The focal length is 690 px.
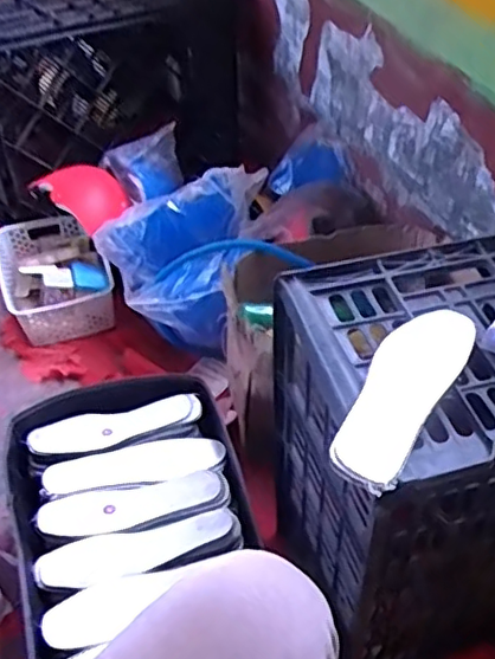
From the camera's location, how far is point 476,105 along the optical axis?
100.9 cm

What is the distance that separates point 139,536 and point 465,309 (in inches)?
18.46

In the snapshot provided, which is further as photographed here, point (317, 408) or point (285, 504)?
point (285, 504)

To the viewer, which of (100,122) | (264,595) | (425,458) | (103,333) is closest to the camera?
(264,595)

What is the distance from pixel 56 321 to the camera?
132.4 cm

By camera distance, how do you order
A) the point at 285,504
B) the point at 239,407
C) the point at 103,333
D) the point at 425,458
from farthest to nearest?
the point at 103,333 → the point at 239,407 → the point at 285,504 → the point at 425,458

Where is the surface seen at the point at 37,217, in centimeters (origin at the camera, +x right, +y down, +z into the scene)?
(-42.8, -22.5, 151.4)

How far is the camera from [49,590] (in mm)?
775

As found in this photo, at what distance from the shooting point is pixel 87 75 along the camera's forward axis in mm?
1528

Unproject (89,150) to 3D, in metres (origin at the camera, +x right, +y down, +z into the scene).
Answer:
(-0.319, -0.360, 1.518)

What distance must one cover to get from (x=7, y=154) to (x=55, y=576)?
96.1 centimetres

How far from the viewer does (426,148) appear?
1.135 m

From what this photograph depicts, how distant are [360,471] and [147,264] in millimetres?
751

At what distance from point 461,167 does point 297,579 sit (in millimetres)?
782

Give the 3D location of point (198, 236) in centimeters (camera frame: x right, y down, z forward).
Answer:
(-7.8, -15.0, 118.0)

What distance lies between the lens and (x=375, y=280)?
69.5 centimetres

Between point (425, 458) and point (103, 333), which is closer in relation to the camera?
point (425, 458)

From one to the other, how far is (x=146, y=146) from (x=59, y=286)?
0.351m

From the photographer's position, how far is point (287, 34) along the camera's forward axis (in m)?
1.521

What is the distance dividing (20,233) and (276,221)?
22.57 inches

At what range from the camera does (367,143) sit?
1.308 meters

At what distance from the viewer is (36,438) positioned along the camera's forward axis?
38.79 inches

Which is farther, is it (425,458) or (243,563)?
(425,458)
